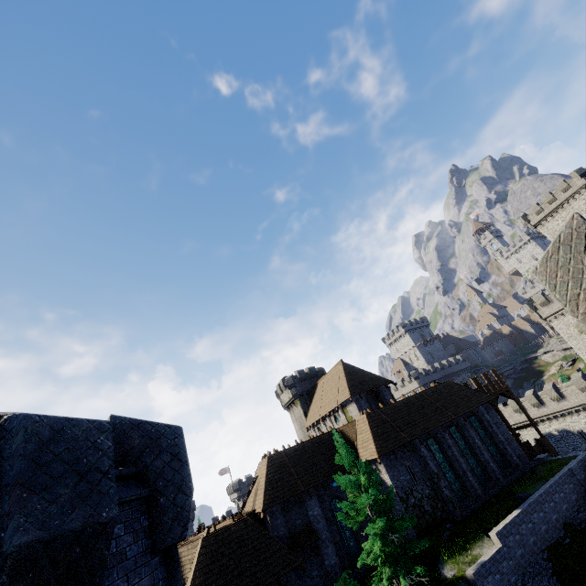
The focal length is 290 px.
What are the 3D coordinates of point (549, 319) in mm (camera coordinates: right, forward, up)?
(41883, 47781, -4256)

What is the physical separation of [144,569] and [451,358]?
87.5m

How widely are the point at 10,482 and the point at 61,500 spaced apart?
57 cm

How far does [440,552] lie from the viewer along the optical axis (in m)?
19.4

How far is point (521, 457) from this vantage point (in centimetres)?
2722

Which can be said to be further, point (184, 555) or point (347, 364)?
point (347, 364)

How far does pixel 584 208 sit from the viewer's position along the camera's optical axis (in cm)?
5041

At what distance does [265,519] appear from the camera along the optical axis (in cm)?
2164

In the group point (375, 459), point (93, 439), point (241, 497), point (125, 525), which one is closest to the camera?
point (93, 439)

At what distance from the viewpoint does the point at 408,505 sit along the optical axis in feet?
70.9

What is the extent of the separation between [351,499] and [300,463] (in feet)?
22.2

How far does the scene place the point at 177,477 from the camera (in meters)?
5.32

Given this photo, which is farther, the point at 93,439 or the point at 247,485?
the point at 247,485

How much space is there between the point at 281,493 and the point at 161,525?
20.5m

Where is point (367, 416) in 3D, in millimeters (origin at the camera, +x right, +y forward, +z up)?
(6713, 26359, -11079)

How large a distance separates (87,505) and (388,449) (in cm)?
2437

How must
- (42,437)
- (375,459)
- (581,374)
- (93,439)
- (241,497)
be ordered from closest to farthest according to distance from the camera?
(42,437) → (93,439) → (375,459) → (581,374) → (241,497)

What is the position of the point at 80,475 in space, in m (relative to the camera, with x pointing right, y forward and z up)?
(-2.47, 3.39, -2.12)

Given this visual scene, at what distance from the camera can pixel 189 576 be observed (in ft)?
57.1

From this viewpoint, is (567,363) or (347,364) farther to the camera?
(567,363)

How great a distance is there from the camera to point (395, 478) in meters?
22.5

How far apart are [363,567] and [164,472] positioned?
2362cm

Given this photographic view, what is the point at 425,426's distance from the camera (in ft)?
84.3
